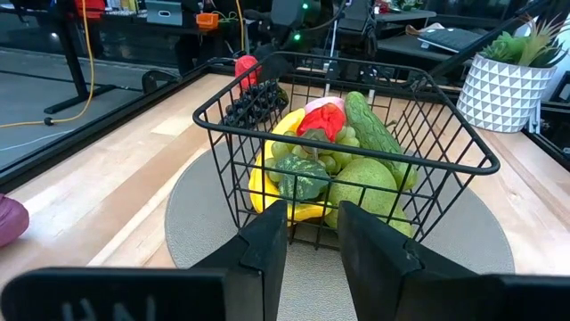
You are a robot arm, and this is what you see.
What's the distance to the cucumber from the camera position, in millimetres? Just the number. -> 318
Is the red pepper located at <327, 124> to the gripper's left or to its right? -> right
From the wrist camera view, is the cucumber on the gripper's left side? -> no
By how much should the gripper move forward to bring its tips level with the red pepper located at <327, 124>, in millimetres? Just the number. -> 210
